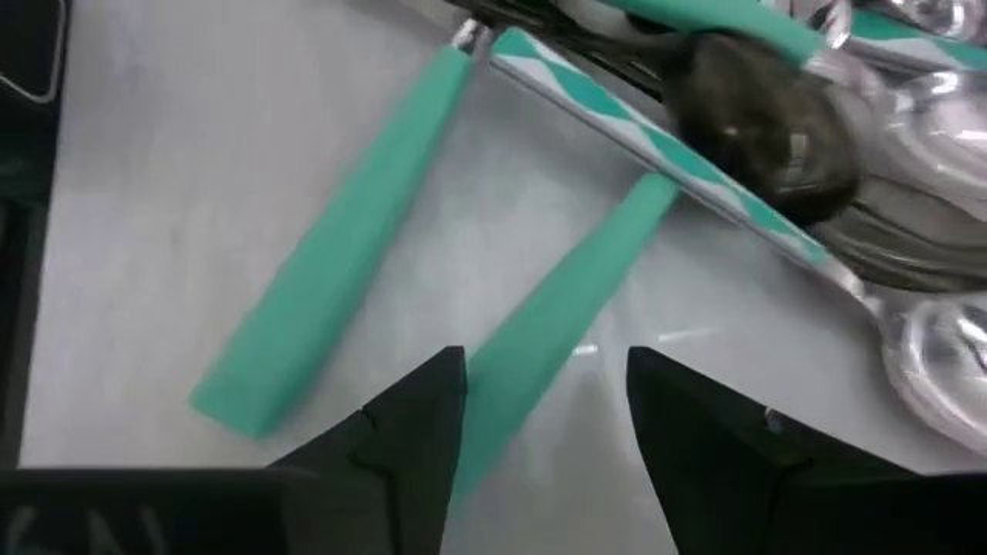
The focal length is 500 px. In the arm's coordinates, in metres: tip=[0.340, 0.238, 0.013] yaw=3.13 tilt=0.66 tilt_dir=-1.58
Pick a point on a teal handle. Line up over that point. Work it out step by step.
Teal handle: pixel (557, 333)
Going straight down, the gripper lands at: (543, 366)
Gap right in the picture ≈ 0.004 m
Gap up in the picture ≈ 0.007 m
Picture right, in the arm's axes = (cos(yaw), sin(yaw)) = (cos(3.13), sin(3.13)) = (-1.000, 0.012)
Picture up, in the arm's axes = (-sin(yaw), cos(yaw)) = (-0.012, -1.000)
Move = gap right × picture right + gap up × picture up = 0.004 × (-1.000, 0.012) + 0.007 × (-0.012, -1.000) = (-0.004, -0.007) m
Target = tip + move = (0.340, 0.238) + (-0.004, -0.007) = (0.336, 0.231) m
Length of the move = √((-0.004)² + (-0.007)²) = 0.008 m
Lined up to begin with (within 0.02 m)? 0.008 < 0.02, so yes
